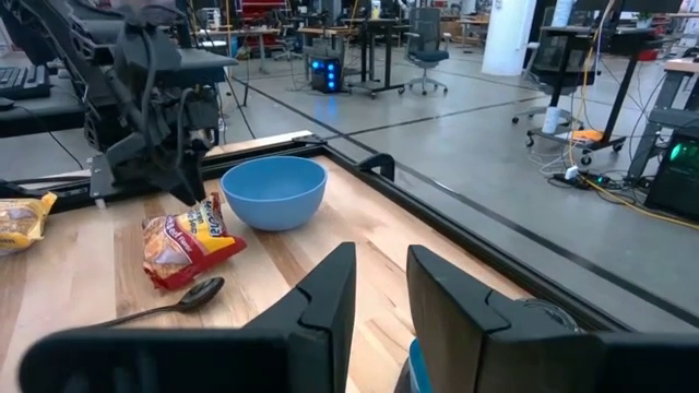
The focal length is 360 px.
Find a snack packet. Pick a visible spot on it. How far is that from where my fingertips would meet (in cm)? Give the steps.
Where the fingertips would meet: at (384, 259), depth ≈ 10.9 cm
Snack packet: at (184, 245), depth ≈ 40.8 cm
Ahead = object depth - fingertip depth = 40.8 - 10.9 = 29.9 cm
Right of the fingertips ≈ -20.1 cm
Down from the fingertips ≈ 3.5 cm
Total distance = √(ahead² + right² + down²) = √(29.9² + (-20.1)² + 3.5²) = 36.2 cm
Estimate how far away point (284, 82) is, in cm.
574.9
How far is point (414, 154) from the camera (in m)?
3.201
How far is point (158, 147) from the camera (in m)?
0.446
